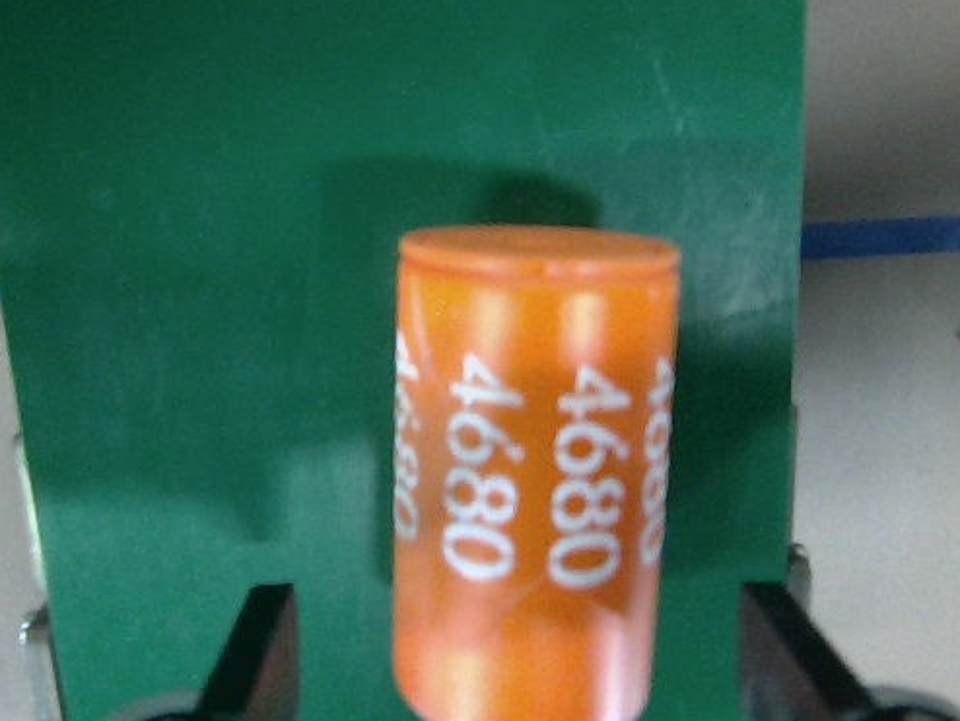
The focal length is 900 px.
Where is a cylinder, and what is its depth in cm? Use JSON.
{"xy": [537, 331], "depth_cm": 13.1}
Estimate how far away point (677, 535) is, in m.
0.184
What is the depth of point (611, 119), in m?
0.164
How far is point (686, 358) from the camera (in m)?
0.175
